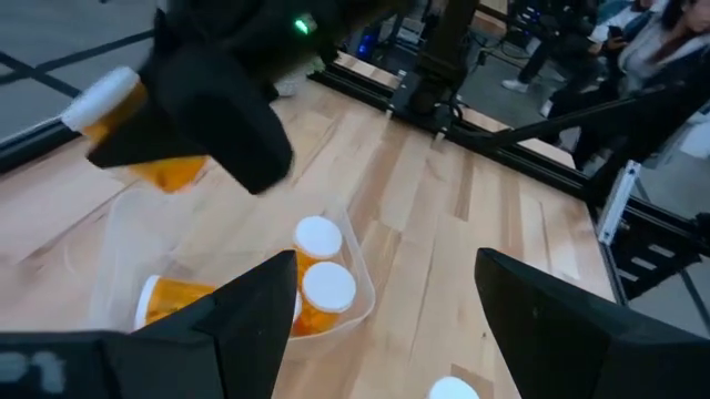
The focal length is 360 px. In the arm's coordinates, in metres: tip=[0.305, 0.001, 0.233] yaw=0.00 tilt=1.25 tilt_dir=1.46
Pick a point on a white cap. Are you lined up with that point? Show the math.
White cap: at (328, 282)
Spot straight below the gripper: below the image
Error right in the image ~ 0.019 m
Error up in the image ~ 0.119 m
Image right, in the arm's axes = (cos(yaw), sin(yaw)) = (cos(0.00), sin(0.00)) = (1.000, 0.000)
Image up, in the arm's axes = (-sin(yaw), cos(yaw)) = (0.000, 1.000)
Move = error right * image right + error up * image up = 0.019 * (1.000, 0.000) + 0.119 * (0.000, 1.000) = (0.019, 0.119) m
Target = tip + move = (0.305, 0.001) + (0.019, 0.119) = (0.324, 0.120) m
Distance to move = sqrt(0.019**2 + 0.119**2) = 0.121 m
Lined up (within 0.02 m)? 0.121 >= 0.02, so no
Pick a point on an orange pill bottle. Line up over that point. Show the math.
Orange pill bottle: at (169, 294)
Spot straight below the gripper: below the image
Error right in the image ~ -0.100 m
Error up in the image ~ 0.096 m
Image right, in the arm's axes = (cos(yaw), sin(yaw)) = (cos(0.00), sin(0.00)) = (1.000, 0.000)
Image up, in the arm's axes = (-sin(yaw), cos(yaw)) = (0.000, 1.000)
Move = error right * image right + error up * image up = -0.100 * (1.000, 0.000) + 0.096 * (0.000, 1.000) = (-0.100, 0.096) m
Target = tip + move = (0.305, 0.001) + (-0.100, 0.096) = (0.205, 0.097) m
Distance to move = sqrt((-0.100)**2 + 0.096**2) = 0.139 m
Lined up already (within 0.02 m)? 0.139 >= 0.02, so no
